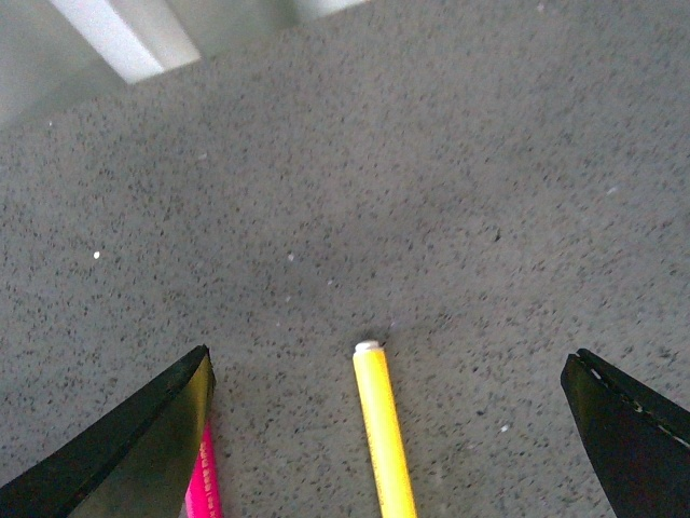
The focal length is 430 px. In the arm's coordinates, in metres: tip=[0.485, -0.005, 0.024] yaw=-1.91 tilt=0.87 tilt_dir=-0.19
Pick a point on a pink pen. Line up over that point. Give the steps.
Pink pen: pixel (202, 499)
Going straight down, the gripper lands at: (399, 387)
Gap right in the picture ≈ -0.093 m
Gap up in the picture ≈ -0.053 m
Picture right, in the arm's axes = (cos(yaw), sin(yaw)) = (cos(-1.91), sin(-1.91)) = (-0.333, -0.943)
Picture up, in the arm's axes = (-sin(yaw), cos(yaw)) = (0.943, -0.333)
Move = gap right · picture right + gap up · picture up = -0.093 · (-0.333, -0.943) + (-0.053) · (0.943, -0.333) = (-0.019, 0.105) m
Target = tip + move = (0.485, -0.005) + (-0.019, 0.105) = (0.466, 0.100) m
Length of the move = √((-0.019)² + 0.105²) = 0.107 m
Lined up to begin with (within 0.02 m)? 0.107 ≥ 0.02, so no
